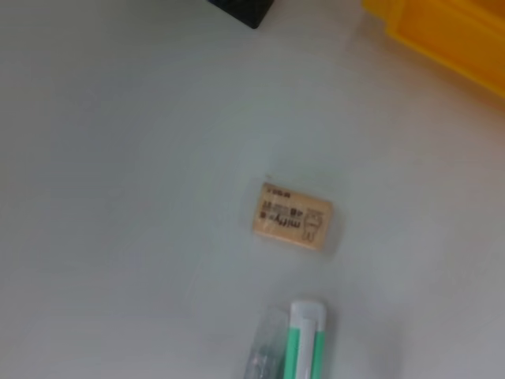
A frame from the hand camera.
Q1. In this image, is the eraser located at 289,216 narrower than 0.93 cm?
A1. no

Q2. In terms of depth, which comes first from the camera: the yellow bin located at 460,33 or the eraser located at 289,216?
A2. the yellow bin

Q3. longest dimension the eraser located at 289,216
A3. 3.2 cm

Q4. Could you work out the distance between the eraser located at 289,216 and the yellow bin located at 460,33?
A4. 9.5 cm

